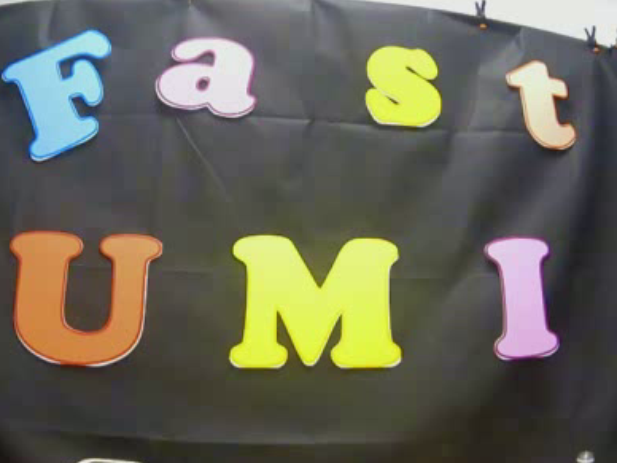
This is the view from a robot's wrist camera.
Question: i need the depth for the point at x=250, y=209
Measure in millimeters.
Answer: 1008 millimeters

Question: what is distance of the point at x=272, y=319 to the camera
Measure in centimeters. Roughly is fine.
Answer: 96 centimeters

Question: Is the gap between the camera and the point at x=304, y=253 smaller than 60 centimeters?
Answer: no

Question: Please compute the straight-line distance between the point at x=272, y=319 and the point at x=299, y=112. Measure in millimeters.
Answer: 501 millimeters

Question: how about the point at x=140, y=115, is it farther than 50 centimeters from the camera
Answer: yes

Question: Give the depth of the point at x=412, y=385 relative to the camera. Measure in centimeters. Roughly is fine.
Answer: 94 centimeters

